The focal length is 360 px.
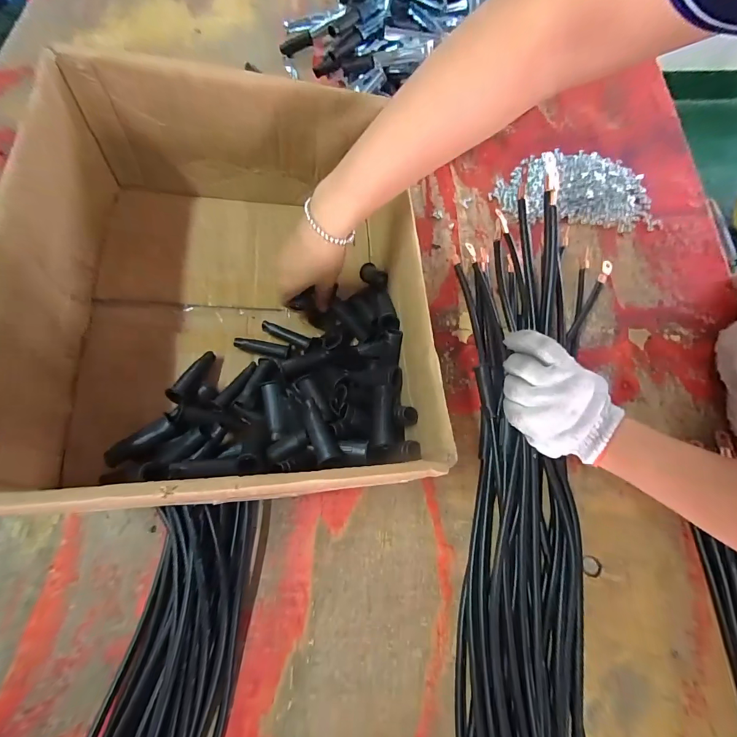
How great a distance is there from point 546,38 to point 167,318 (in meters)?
0.416

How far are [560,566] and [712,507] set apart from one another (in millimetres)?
160

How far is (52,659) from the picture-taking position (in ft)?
1.220

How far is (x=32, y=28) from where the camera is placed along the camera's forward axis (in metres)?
0.694

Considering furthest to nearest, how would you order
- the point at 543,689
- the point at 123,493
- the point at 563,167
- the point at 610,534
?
the point at 563,167, the point at 610,534, the point at 543,689, the point at 123,493

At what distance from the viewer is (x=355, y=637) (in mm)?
368

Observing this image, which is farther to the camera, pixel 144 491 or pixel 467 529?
pixel 467 529

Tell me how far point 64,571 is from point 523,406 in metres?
0.525

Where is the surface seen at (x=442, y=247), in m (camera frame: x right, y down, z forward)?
(0.107, -0.175, 0.524)

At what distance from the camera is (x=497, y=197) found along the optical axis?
1.796 feet

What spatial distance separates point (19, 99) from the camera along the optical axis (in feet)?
2.214

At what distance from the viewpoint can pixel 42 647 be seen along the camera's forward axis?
375 mm

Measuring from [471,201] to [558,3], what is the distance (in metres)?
0.344

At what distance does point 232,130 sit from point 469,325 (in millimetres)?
367

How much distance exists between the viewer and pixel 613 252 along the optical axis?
1.691 feet

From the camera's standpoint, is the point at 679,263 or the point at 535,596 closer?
the point at 535,596

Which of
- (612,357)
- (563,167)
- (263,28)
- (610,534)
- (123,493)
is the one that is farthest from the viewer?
(263,28)

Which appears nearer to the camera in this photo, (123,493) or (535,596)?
(123,493)

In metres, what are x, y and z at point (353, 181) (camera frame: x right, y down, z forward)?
(-0.013, -0.159, 0.306)

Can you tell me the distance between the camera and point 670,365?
17.85 inches

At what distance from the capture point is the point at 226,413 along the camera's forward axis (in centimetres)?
37.1

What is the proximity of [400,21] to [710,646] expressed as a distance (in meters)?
0.933

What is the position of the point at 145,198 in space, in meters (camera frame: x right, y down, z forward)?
(-0.287, -0.219, 0.466)
